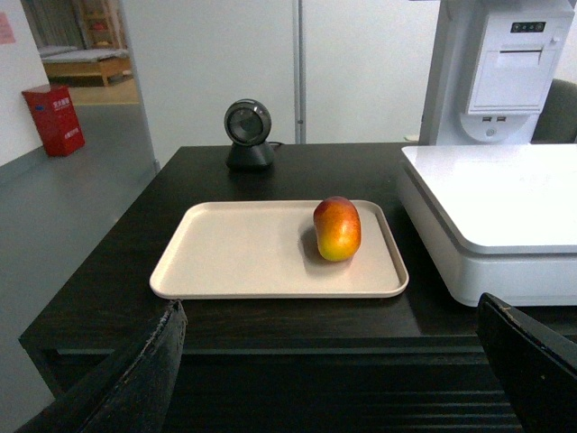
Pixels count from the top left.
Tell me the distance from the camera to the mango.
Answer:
45.0 centimetres
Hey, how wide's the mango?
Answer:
5.4 centimetres
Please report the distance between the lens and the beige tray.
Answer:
49.0 centimetres
